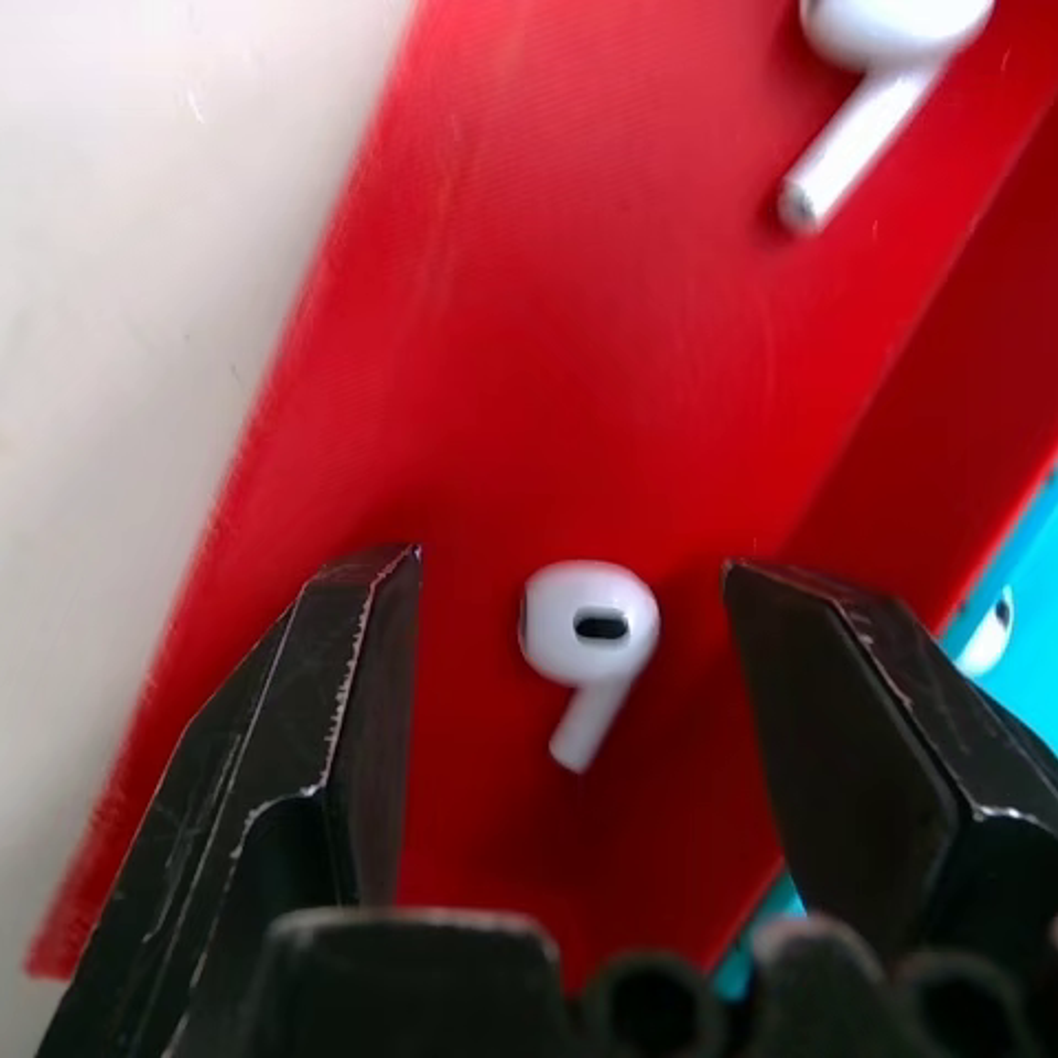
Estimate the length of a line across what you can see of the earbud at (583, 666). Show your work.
Actual size ~ 1.4 cm
Opposite edges: (534, 666), (644, 666)
Size in the image = 644 - 534 = 110 px
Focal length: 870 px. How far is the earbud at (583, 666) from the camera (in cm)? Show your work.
Distance from the camera = focal length * actual size / size in the image = 870 * 1.4 / 110 = 11.1 cm
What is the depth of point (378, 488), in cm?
10.1
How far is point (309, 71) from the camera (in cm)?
8.9
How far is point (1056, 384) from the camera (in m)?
0.083
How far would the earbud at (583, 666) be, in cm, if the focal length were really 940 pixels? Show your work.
Distance from the camera = focal length * actual size / size in the image = 940 * 1.4 / 110 = 12.0 cm
